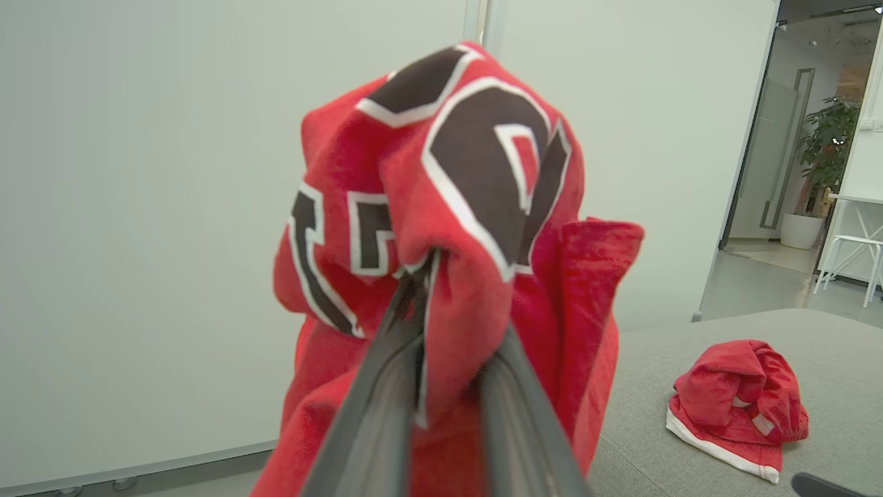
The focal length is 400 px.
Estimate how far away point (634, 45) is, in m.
0.932
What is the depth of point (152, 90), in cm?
55.1
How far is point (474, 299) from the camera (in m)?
0.063
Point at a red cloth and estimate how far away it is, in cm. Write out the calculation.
Pixel: (736, 406)
Opposite edges: (688, 372), (807, 435)
Size in the image = sqrt((807 - 688)^2 + (435 - 372)^2) = 135 px
Physical size ≈ 14.6 cm
Depth = focal length * physical size / size in the image = 400 * 14.6 / 135 = 43.3 cm
